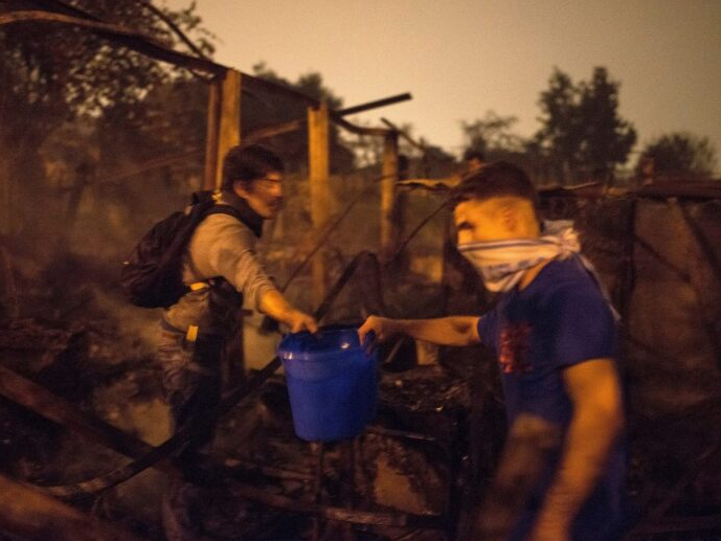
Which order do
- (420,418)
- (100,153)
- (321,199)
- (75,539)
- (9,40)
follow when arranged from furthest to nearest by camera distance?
(100,153)
(9,40)
(321,199)
(420,418)
(75,539)

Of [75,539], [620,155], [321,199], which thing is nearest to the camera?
[75,539]

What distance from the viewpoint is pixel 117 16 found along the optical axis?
11.2 metres

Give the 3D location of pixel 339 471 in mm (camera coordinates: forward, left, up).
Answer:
(3982, 150, -1428)

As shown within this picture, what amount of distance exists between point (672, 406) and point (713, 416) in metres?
0.26

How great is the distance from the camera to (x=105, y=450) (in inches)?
193

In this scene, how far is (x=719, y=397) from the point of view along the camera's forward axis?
4.06 metres

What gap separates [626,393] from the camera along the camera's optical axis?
14.2 feet

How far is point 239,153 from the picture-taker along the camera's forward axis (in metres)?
3.23

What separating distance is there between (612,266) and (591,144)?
153ft

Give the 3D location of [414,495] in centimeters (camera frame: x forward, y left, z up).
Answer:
(395, -38, -158)

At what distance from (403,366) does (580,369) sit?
3766 millimetres

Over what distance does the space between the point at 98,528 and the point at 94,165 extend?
46.8 feet

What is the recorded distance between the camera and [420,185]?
513 centimetres

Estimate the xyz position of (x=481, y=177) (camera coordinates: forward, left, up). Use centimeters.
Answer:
(192, -41, 32)

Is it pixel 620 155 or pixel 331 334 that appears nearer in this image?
pixel 331 334

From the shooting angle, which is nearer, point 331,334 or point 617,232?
point 331,334

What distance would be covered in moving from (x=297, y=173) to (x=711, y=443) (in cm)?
1833

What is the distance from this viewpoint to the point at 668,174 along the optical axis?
55.6 feet

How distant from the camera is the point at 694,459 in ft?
13.6

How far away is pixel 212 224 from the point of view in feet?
9.99

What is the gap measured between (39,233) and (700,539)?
11674 mm

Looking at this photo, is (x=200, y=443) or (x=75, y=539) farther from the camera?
(x=200, y=443)
